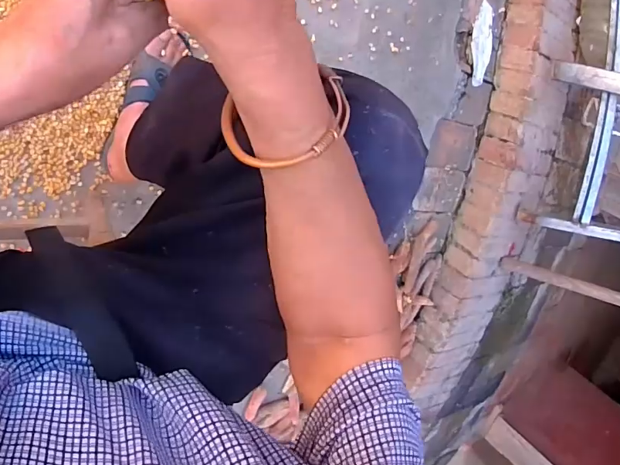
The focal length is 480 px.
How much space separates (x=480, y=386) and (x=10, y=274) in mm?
1620

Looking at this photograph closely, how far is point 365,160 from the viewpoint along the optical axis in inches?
12.98

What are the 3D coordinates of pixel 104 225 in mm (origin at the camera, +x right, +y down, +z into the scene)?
(-284, -5, 623)

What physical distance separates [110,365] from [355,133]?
0.808 feet

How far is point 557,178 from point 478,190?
303 millimetres

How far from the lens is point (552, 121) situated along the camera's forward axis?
112.4 centimetres

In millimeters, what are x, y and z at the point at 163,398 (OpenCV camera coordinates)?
(-85, 109, 282)

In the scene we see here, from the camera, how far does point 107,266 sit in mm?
381

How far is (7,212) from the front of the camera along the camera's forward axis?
25.05 inches

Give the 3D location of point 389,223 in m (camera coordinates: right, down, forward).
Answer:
(0.059, -0.005, 0.353)

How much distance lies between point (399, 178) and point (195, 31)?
200 millimetres

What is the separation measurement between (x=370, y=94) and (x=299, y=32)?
0.13 meters

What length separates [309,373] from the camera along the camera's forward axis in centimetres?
33.6

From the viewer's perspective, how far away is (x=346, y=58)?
0.85 m

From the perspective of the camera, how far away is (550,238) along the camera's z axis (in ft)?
4.36

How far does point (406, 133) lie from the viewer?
33.3 cm

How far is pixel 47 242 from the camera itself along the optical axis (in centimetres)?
37.3
